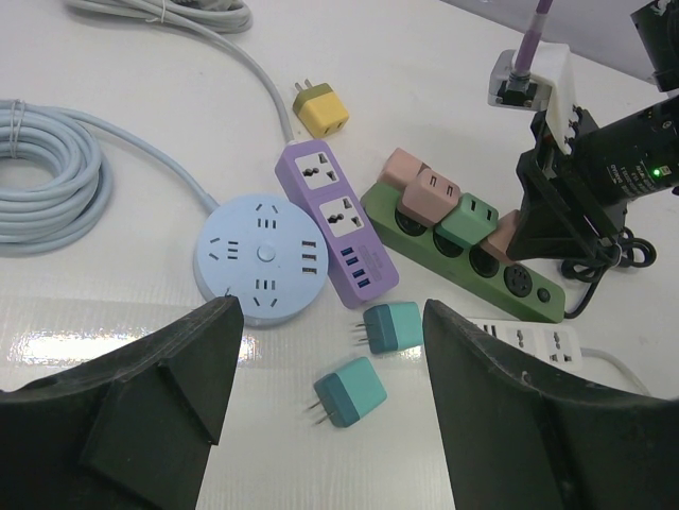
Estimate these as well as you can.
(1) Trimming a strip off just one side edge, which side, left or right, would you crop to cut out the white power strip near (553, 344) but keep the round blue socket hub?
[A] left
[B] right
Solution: [B] right
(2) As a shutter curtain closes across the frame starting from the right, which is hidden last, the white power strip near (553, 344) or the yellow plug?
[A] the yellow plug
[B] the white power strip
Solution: [A] the yellow plug
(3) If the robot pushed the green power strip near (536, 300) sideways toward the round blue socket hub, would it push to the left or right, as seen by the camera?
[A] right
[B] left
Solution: [B] left
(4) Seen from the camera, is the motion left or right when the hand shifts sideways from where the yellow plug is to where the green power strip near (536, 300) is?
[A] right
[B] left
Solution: [A] right
